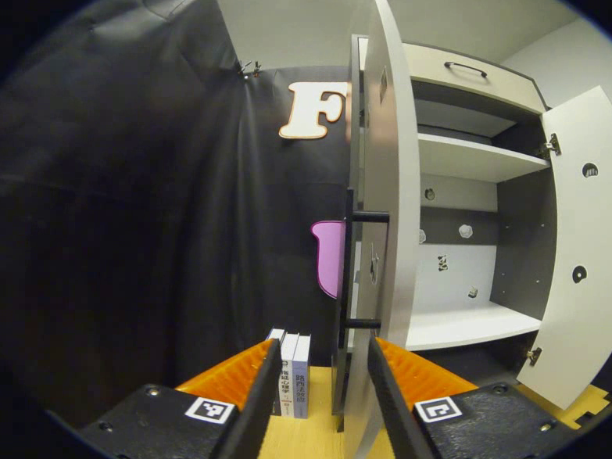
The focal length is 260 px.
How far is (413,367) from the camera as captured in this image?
0.096m

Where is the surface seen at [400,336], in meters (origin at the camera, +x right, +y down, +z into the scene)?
(0.064, 0.084, 0.149)

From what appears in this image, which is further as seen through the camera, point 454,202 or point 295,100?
point 295,100

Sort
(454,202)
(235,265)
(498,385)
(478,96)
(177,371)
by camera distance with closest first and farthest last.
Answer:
1. (498,385)
2. (478,96)
3. (177,371)
4. (454,202)
5. (235,265)

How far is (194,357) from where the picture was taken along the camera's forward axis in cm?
60.5

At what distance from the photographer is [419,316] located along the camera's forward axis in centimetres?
57.1

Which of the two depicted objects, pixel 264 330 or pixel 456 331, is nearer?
pixel 456 331

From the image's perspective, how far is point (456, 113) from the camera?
520 millimetres

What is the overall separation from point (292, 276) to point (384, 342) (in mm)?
754

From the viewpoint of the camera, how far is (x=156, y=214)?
1.605 ft

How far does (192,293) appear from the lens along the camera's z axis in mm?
658

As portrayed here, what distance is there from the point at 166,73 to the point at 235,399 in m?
0.630

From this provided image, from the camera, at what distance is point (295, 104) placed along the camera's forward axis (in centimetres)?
87.0

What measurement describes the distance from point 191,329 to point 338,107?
999mm

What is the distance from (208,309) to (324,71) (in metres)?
1.132

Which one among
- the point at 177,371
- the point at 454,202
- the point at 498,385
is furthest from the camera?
the point at 454,202

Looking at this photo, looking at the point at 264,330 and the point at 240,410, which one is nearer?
the point at 240,410

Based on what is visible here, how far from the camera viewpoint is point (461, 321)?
0.493 meters

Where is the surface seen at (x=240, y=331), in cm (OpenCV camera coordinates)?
(-25.1, 43.1, 84.1)

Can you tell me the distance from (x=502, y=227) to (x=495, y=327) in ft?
1.206

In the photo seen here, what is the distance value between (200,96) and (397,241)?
0.685 meters

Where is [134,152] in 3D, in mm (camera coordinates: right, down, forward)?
(-340, -171, 384)

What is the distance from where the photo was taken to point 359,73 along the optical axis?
40.0 cm
